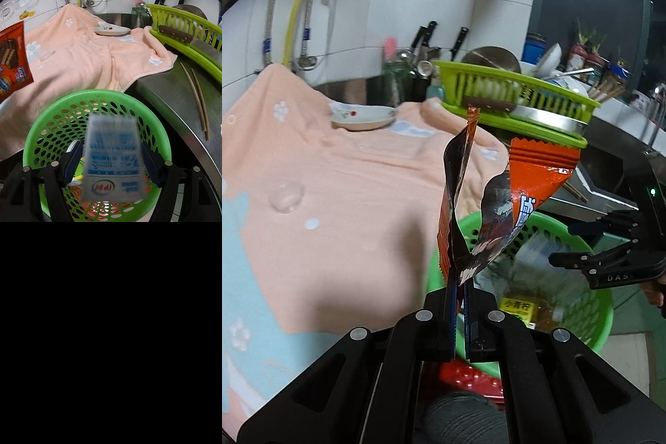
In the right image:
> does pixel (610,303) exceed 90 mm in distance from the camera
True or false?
True
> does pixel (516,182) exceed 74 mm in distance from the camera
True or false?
True
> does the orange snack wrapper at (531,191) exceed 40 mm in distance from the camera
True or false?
True
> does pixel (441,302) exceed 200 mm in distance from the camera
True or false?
False
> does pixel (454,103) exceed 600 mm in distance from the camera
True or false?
False
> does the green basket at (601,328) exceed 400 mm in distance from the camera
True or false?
False
